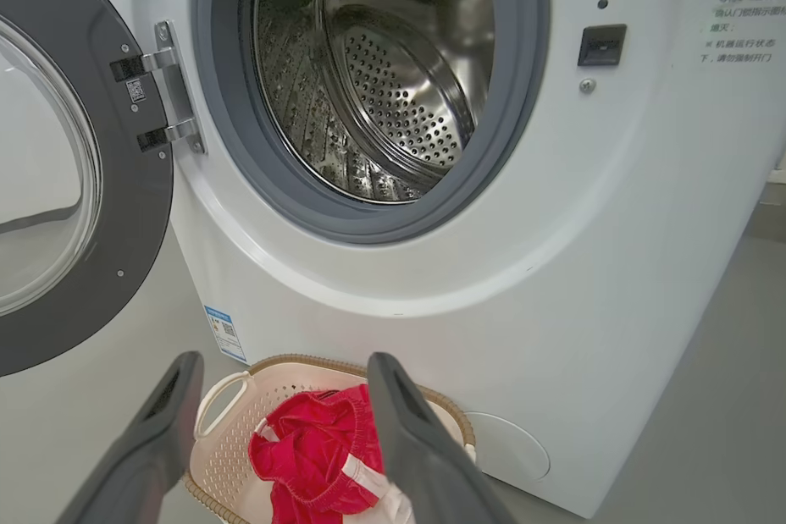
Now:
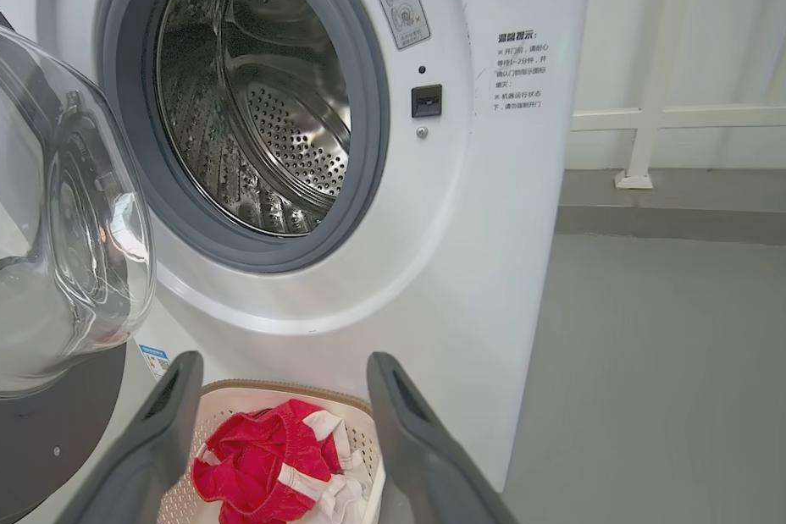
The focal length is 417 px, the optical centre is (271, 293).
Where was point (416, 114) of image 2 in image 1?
[583, 62]
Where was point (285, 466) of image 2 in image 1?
[351, 457]
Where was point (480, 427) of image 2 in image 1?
[586, 447]
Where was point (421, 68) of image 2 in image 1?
[602, 2]
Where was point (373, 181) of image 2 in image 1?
[509, 143]
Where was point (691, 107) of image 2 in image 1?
out of view
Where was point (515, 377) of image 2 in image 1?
[647, 397]
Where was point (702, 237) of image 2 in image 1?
out of view
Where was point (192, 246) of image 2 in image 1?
[273, 207]
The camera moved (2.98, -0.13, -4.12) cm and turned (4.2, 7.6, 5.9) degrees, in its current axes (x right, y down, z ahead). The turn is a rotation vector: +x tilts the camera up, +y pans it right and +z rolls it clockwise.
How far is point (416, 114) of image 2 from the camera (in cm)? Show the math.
Match in image 1: (583, 62)
Lens distortion: too large to triangulate
Estimated depth ≈ 32.1 cm
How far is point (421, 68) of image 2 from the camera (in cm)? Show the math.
Match in image 1: (602, 2)
Lens distortion: too large to triangulate
Estimated depth ≈ 30.3 cm
